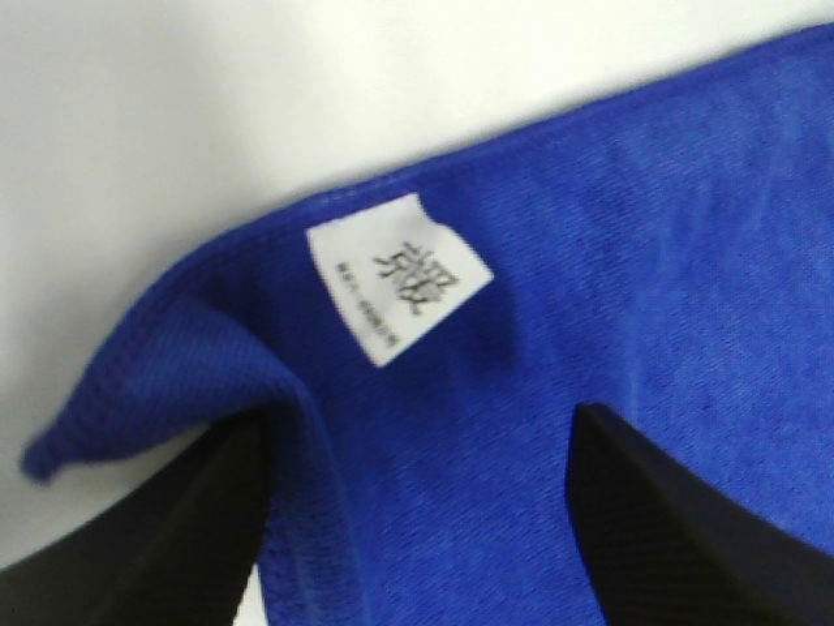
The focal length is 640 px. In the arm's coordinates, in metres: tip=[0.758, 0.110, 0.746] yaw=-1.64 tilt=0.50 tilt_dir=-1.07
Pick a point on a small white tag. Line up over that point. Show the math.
Small white tag: pixel (395, 268)
Spot straight below the gripper: (385, 431)
Offset right in the picture ≈ -0.002 m
Offset up in the picture ≈ 0.035 m
Picture right, in the arm's axes = (cos(yaw), sin(yaw)) = (cos(-1.64), sin(-1.64)) = (-0.069, -0.998)
Picture up, in the arm's axes = (-sin(yaw), cos(yaw)) = (0.998, -0.069)
Move = offset right × picture right + offset up × picture up = -0.002 × (-0.069, -0.998) + 0.035 × (0.998, -0.069) = (0.035, 0.000) m
Target = tip + move = (0.758, 0.110) + (0.035, 0.000) = (0.793, 0.110) m
Distance to move = √(0.035² + 0.000²) = 0.035 m
Lined up to begin with (within 0.02 m)? 0.035 ≥ 0.02, so no
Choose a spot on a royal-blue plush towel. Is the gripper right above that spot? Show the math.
Royal-blue plush towel: pixel (649, 227)
Spot straight below the gripper: (385, 431)
Offset right in the picture ≈ 0.068 m
Offset up in the picture ≈ 0.043 m
Picture right, in the arm's axes = (cos(yaw), sin(yaw)) = (cos(-1.64), sin(-1.64)) = (-0.069, -0.998)
Picture up, in the arm's axes = (-sin(yaw), cos(yaw)) = (0.998, -0.069)
Move = offset right × picture right + offset up × picture up = 0.068 × (-0.069, -0.998) + 0.043 × (0.998, -0.069) = (0.038, -0.071) m
Target = tip + move = (0.758, 0.110) + (0.038, -0.071) = (0.796, 0.039) m
Distance to move = √(0.038² + (-0.071)²) = 0.081 m
Lined up (within 0.02 m)? 0.081 ≥ 0.02, so no
